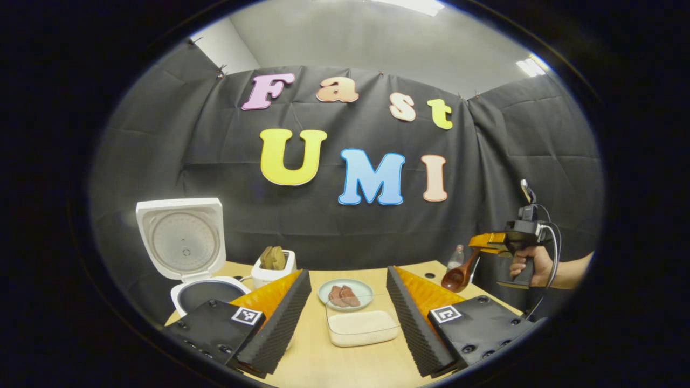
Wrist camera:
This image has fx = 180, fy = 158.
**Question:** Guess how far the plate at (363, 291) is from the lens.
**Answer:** That's 629 millimetres.

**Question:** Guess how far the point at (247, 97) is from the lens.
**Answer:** That's 777 millimetres.

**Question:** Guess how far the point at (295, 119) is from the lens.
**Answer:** That's 836 millimetres.

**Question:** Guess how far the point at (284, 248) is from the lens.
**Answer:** That's 842 millimetres.

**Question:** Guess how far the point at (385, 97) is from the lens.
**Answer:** That's 876 millimetres.

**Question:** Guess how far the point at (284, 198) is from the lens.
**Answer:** That's 834 millimetres.

